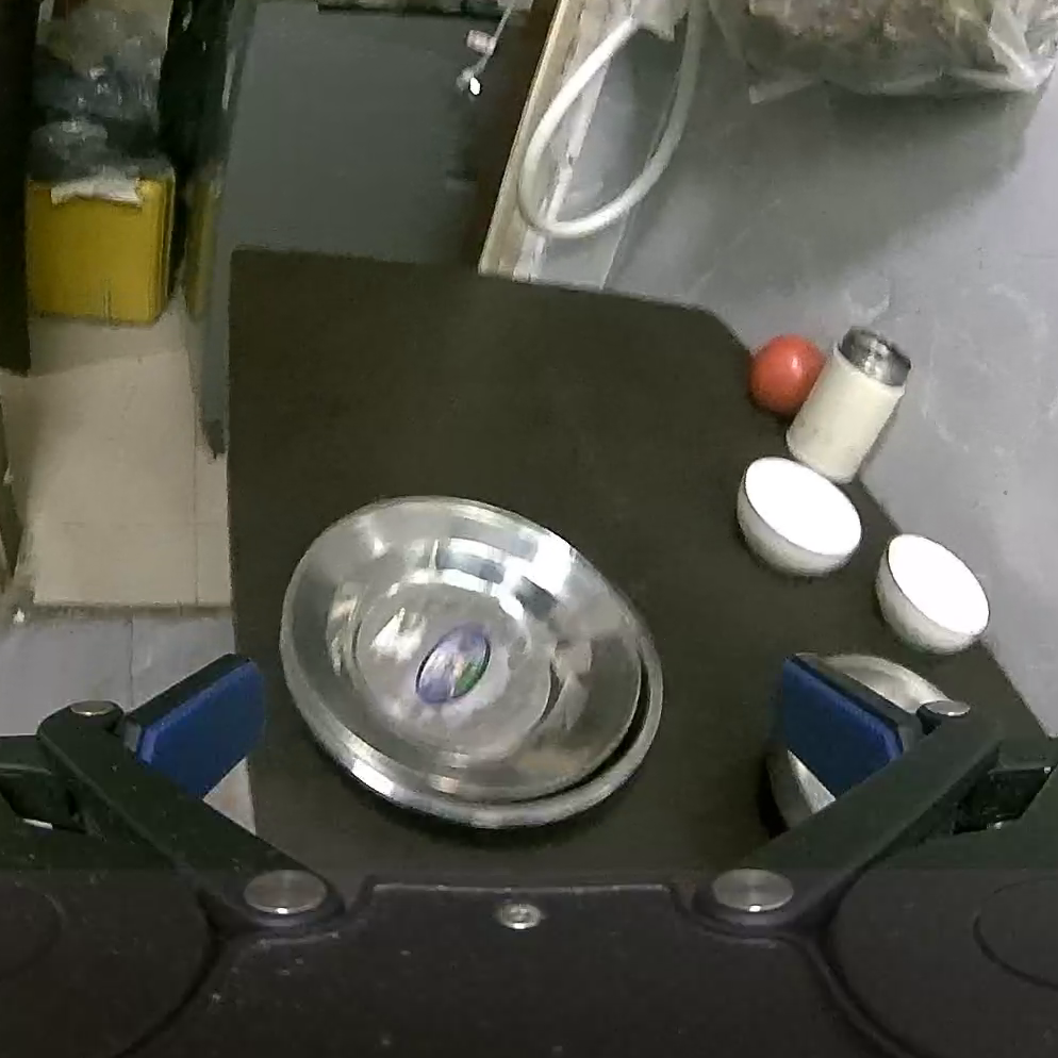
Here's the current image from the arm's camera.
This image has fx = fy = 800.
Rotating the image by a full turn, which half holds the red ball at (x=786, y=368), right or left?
right
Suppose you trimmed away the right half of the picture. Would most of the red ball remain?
no
